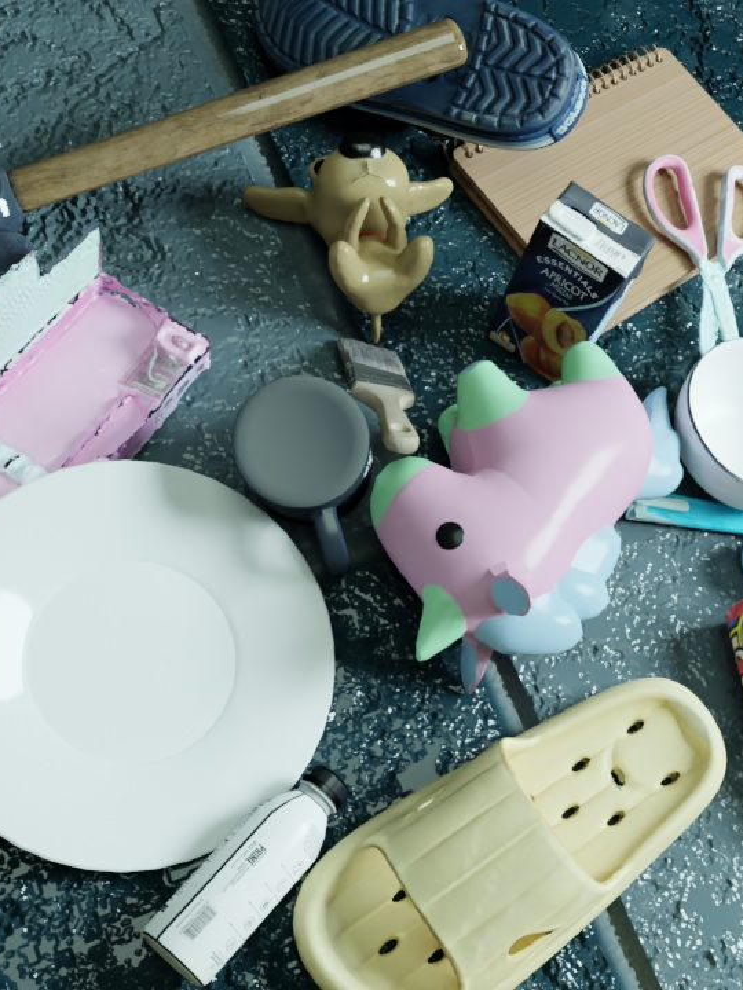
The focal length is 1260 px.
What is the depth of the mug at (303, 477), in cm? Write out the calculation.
Edges: (329, 381), (330, 574)
Physical size ≈ 10.6 cm
Apparent size = √((330 − 329)² + (574 − 381)²) = 193 px
Distance from the camera = focal length × physical size / apparent size = 1260 × 10.6 / 193 = 69.2 cm
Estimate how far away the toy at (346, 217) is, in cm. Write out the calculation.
Edges: (243, 193), (380, 341)
Physical size ≈ 12.4 cm
Apparent size = √((380 − 243)² + (341 − 193)²) = 202 px
Distance from the camera = focal length × physical size / apparent size = 1260 × 12.4 / 202 = 77.3 cm
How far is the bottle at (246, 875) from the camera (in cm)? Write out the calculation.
Edges: (335, 774), (169, 964)
Physical size ≈ 12.5 cm
Apparent size = √((335 − 169)² + (964 − 774)²) = 252 px
Distance from the camera = focal length × physical size / apparent size = 1260 × 12.5 / 252 = 62.5 cm
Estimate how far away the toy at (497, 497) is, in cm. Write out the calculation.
Edges: (479, 360), (477, 685)
Physical size ≈ 18.6 cm
Apparent size = √((479 − 477)² + (685 − 360)²) = 325 px
Distance from the camera = focal length × physical size / apparent size = 1260 × 18.6 / 325 = 72.1 cm
